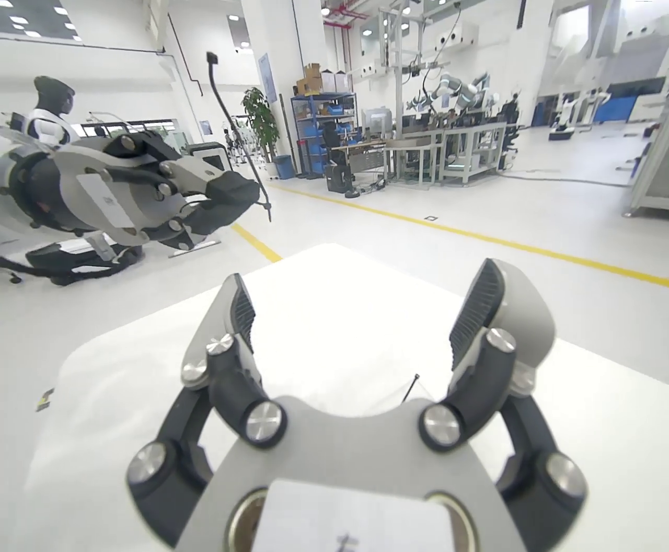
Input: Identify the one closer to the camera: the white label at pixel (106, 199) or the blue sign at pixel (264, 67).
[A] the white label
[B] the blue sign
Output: A
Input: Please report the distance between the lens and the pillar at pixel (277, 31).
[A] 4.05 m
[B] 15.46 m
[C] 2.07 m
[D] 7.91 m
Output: A
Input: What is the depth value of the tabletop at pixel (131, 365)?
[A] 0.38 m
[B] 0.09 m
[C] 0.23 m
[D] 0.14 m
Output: A
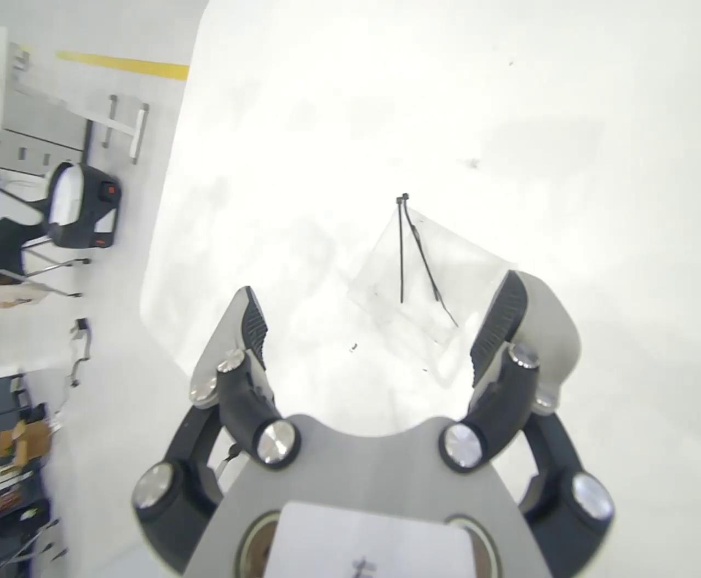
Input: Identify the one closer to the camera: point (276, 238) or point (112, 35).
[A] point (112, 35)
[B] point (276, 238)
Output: B
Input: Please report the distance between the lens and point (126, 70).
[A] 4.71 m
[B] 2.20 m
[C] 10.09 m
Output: B
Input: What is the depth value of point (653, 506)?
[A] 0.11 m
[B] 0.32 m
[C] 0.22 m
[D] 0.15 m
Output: D
